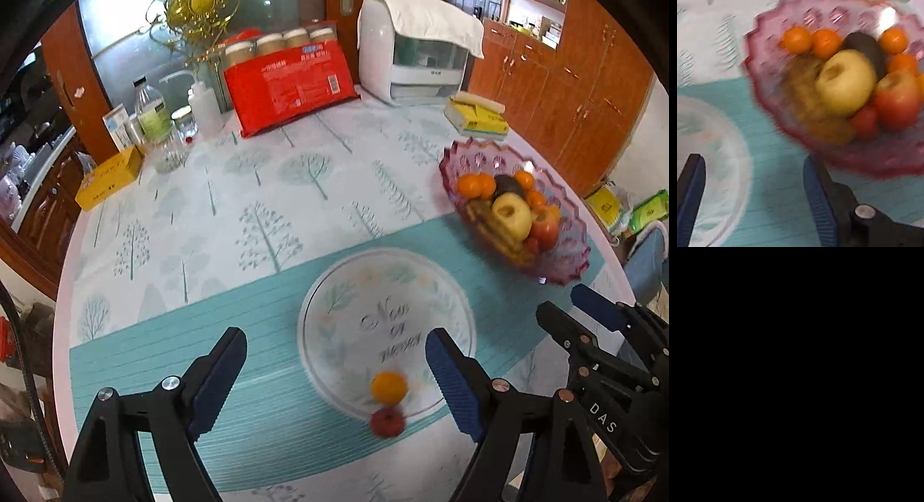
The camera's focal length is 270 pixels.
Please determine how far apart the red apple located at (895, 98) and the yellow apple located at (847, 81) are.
5.5 centimetres
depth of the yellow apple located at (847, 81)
26.7 centimetres
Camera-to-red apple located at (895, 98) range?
26.9 centimetres
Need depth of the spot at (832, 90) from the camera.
27.0 centimetres
